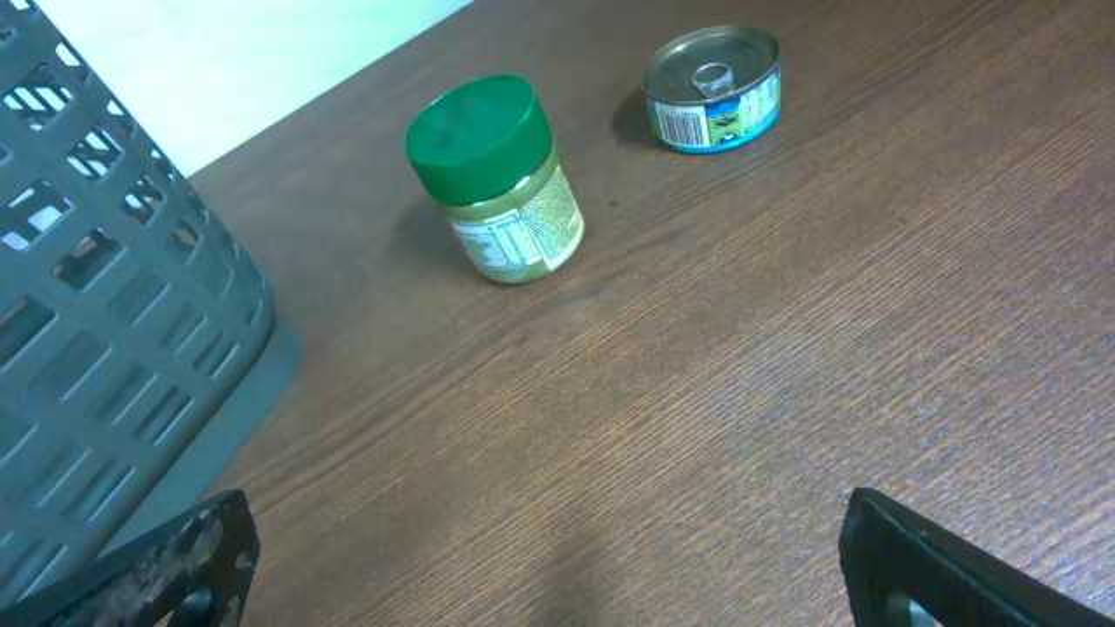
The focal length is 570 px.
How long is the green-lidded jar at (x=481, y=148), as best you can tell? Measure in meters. 0.102 meters.
